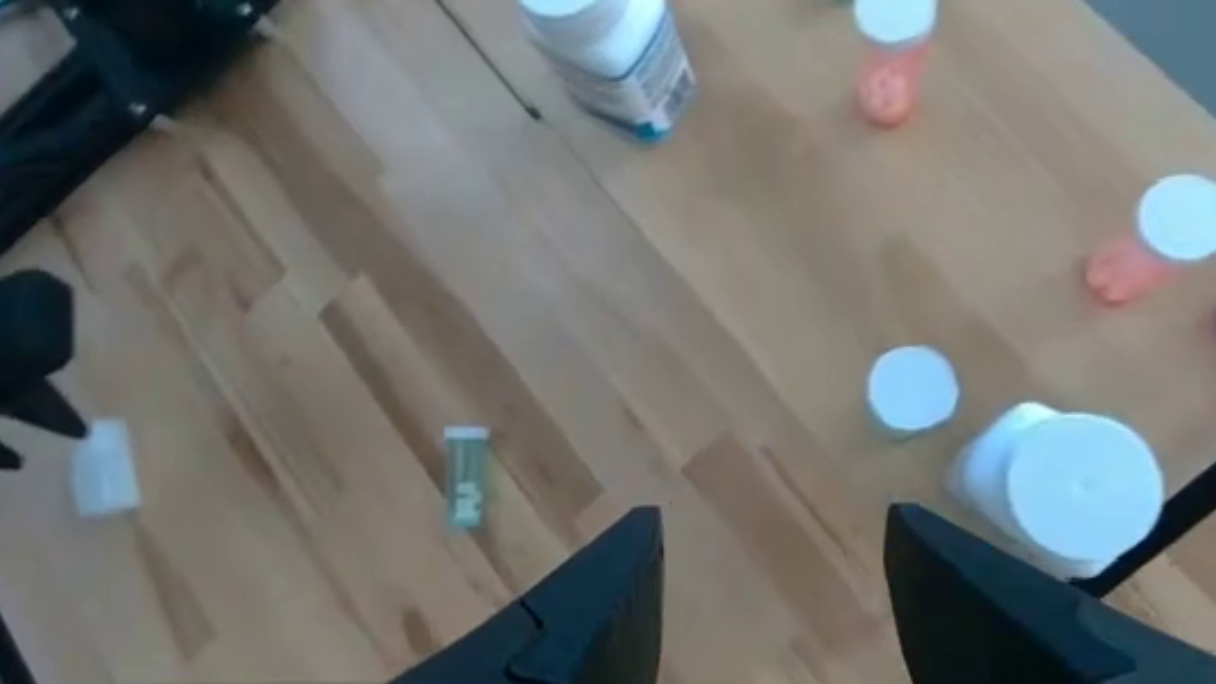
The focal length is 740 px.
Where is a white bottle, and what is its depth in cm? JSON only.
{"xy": [608, 44], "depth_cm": 25.6}
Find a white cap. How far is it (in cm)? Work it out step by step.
Pixel: (1187, 211)
Endpoints: (1186, 175), (1186, 261)
Apparent size = 261 - 175 = 86 px
Physical size ≈ 2.7 cm
Depth = focal length · physical size / apparent size = 740 · 2.7 / 86 = 23.2 cm
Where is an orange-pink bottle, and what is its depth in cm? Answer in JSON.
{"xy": [900, 37], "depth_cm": 24.2}
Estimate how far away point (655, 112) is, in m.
0.298
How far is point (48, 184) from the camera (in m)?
0.545
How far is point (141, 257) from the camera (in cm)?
53.9
